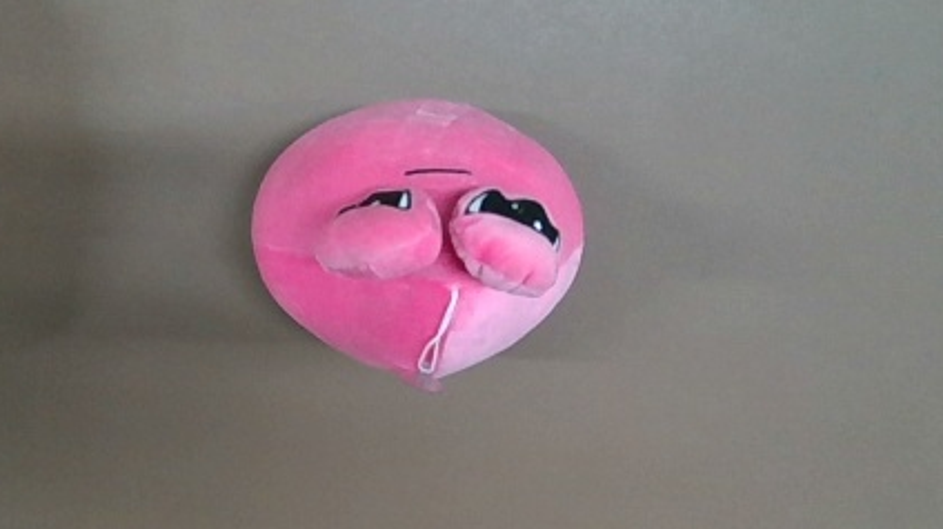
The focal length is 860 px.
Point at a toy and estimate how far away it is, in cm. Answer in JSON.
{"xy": [419, 230], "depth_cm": 37.8}
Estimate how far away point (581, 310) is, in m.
0.583
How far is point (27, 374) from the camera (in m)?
0.604
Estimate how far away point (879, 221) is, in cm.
56.0
